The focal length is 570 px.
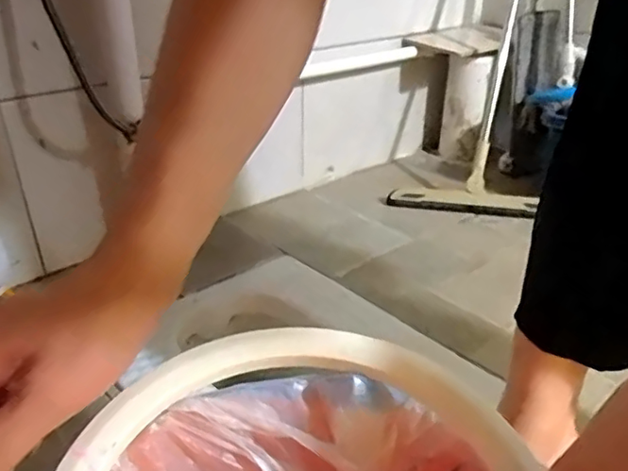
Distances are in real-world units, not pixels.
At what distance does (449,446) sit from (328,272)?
0.711m

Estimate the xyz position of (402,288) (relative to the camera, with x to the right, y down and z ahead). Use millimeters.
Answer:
(149, 91, 959)

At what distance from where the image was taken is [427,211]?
1204 millimetres

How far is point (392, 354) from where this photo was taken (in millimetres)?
307

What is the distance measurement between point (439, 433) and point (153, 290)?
165mm

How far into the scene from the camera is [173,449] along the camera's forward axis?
29.5 centimetres

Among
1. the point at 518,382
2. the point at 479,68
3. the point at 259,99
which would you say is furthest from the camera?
the point at 479,68

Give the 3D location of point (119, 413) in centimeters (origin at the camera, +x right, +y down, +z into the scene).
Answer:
(-9.7, 8.9, 27.1)

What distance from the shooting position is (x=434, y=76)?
1513mm

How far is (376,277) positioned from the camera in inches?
39.01

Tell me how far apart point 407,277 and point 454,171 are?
53.8cm

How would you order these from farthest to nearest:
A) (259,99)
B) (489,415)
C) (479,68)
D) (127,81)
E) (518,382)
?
(479,68)
(127,81)
(518,382)
(259,99)
(489,415)

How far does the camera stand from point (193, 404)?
300mm

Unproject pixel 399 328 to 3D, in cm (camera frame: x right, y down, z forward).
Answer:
(12.9, 14.2, 85.3)

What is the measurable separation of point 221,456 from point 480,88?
4.087ft

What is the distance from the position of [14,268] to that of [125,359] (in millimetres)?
790

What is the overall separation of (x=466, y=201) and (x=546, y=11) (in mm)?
444

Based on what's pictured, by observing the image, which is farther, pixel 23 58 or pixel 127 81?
pixel 127 81

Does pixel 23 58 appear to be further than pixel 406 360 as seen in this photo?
Yes

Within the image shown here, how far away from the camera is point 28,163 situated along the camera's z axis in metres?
0.897

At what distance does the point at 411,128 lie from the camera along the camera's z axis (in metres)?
1.493

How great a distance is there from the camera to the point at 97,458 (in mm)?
253
